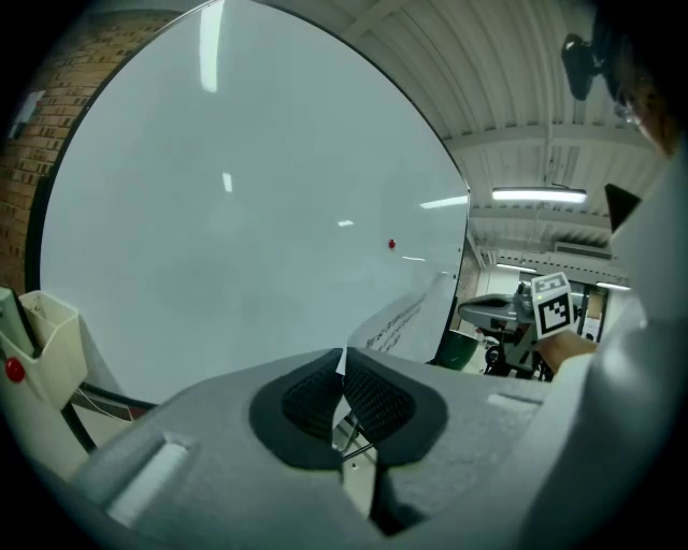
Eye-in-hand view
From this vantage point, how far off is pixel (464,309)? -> Approx. 254 mm
